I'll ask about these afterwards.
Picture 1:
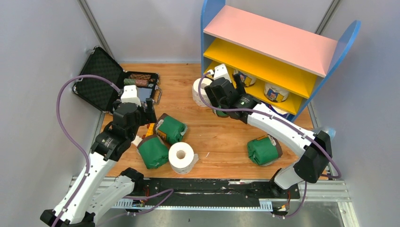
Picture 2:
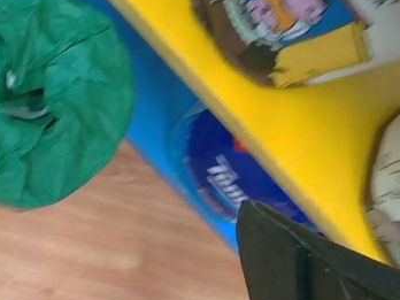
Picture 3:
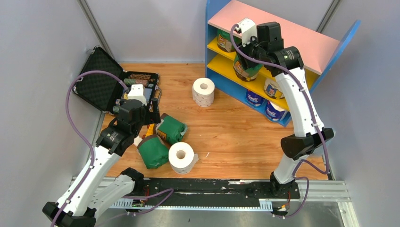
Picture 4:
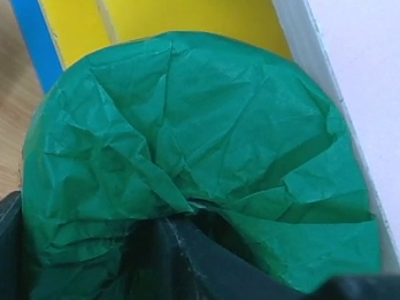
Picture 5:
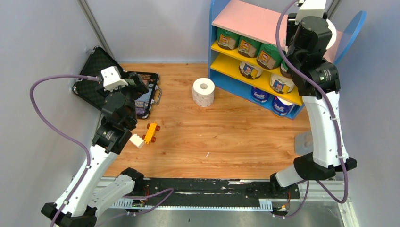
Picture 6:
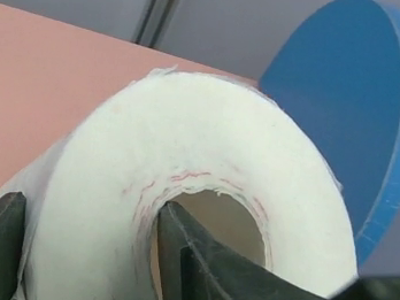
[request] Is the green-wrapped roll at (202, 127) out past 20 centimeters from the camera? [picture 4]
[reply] no
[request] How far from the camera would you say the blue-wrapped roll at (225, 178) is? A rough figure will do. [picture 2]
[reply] 34 centimeters
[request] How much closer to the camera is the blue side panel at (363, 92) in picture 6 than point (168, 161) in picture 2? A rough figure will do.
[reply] 11 centimeters
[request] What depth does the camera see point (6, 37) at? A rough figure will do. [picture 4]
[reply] 48 centimeters
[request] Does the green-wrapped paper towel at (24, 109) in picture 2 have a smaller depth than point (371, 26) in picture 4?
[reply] no
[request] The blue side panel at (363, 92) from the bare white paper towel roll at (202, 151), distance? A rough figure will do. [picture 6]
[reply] 17 centimeters
